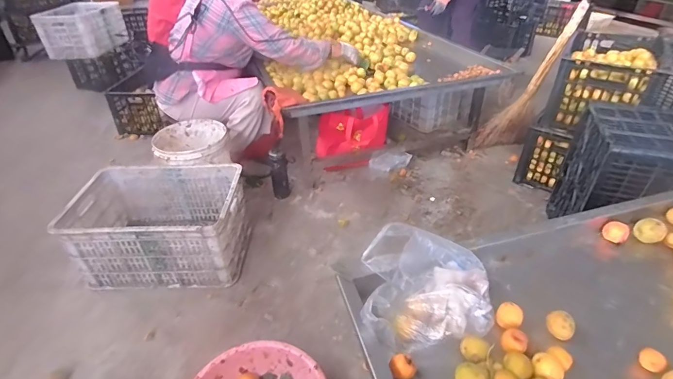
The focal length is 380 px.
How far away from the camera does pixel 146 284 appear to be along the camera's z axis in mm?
1231

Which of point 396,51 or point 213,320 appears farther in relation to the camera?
point 396,51

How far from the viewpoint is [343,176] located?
174.5 centimetres

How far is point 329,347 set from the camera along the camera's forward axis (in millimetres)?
1068

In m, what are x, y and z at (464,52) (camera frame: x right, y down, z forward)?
(0.696, -0.743, 2.036)

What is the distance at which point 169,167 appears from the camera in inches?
53.39

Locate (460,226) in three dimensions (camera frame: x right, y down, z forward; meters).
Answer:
(0.481, 0.142, 1.458)

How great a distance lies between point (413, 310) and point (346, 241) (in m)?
0.774

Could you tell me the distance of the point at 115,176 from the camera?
1.380 metres

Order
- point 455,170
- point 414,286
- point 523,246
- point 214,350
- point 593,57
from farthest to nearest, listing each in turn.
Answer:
point 455,170
point 593,57
point 214,350
point 523,246
point 414,286

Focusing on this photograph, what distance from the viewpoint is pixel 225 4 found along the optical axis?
60.37 inches

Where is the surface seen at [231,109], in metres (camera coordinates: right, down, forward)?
(-0.455, -0.346, 1.627)

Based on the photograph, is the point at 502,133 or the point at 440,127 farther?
the point at 440,127

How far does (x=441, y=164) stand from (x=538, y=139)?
0.441 m

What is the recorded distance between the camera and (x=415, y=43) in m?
2.207

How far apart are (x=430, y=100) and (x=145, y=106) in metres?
1.629

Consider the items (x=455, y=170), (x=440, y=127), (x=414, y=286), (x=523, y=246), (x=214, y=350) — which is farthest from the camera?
(x=440, y=127)

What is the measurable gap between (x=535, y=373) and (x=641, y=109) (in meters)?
1.043

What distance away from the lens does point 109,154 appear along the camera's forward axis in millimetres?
2064

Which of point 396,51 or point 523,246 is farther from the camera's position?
point 396,51

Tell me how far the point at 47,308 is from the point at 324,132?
1140mm

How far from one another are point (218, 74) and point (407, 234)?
4.131ft

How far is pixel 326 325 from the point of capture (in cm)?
112.4
